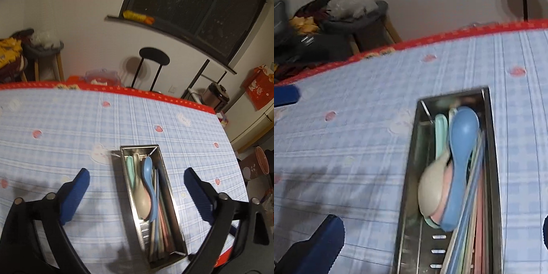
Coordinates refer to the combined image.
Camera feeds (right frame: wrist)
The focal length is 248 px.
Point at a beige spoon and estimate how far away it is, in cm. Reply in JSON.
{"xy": [430, 187], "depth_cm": 25.2}
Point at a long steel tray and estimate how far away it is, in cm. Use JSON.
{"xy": [408, 223], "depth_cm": 23.3}
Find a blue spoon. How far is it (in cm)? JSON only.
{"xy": [460, 158], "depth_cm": 27.1}
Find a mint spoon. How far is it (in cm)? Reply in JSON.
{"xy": [442, 128], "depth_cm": 32.4}
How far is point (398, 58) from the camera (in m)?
0.507
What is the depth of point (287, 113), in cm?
53.3
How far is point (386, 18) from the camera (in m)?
1.135
